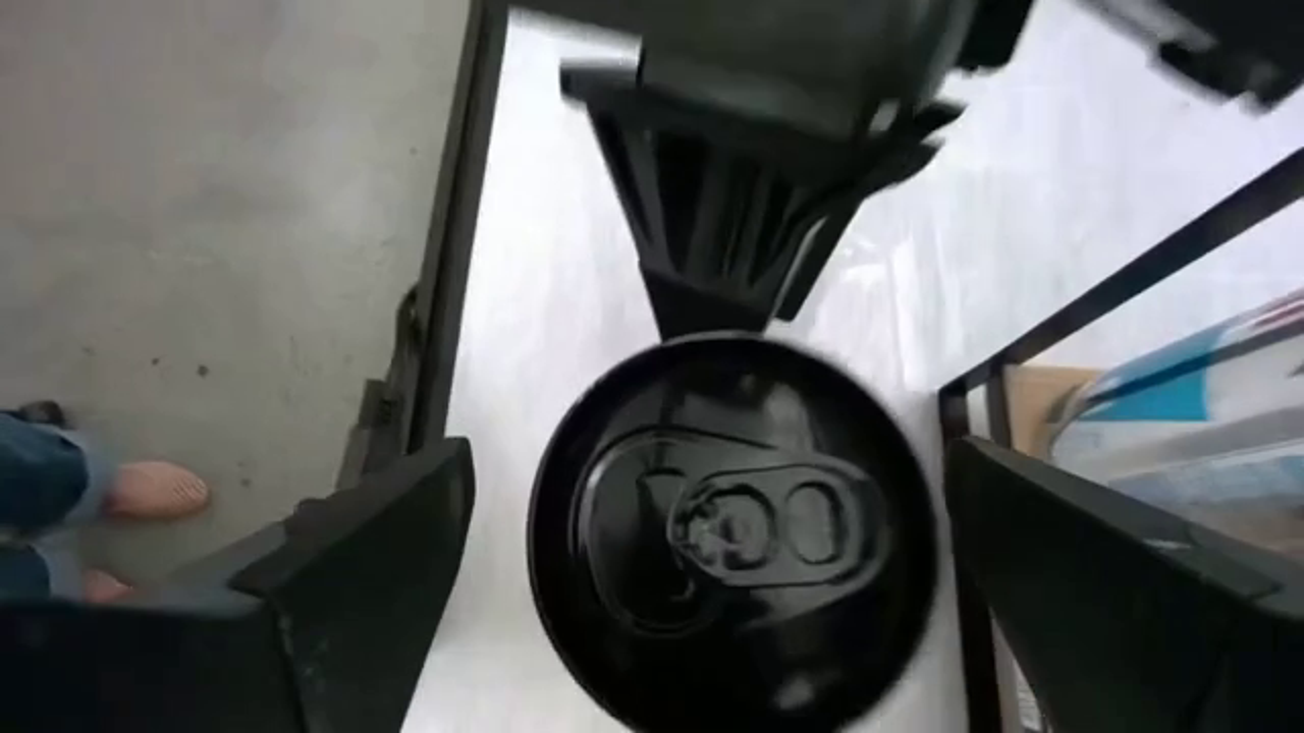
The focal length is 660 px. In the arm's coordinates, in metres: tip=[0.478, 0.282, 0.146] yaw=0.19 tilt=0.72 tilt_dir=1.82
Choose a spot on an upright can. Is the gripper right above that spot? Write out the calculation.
Upright can: at (736, 518)
Where the gripper would land: (712, 479)
Gap right in the picture ≈ 0.002 m
Gap up in the picture ≈ -0.010 m
Picture right, in the arm's axes = (cos(yaw), sin(yaw)) = (cos(0.19), sin(0.19)) = (0.982, 0.189)
Picture up, in the arm's axes = (-sin(yaw), cos(yaw)) = (-0.189, 0.982)
Move = gap right × picture right + gap up × picture up = 0.002 × (0.982, 0.189) + (-0.010) × (-0.189, 0.982) = (0.004, -0.009) m
New position = tip + move = (0.478, 0.282) + (0.004, -0.009) = (0.482, 0.273) m
Length of the move = √(0.004² + (-0.009)²) = 0.010 m
Lined up (within 0.02 m)? 0.010 < 0.02, so yes
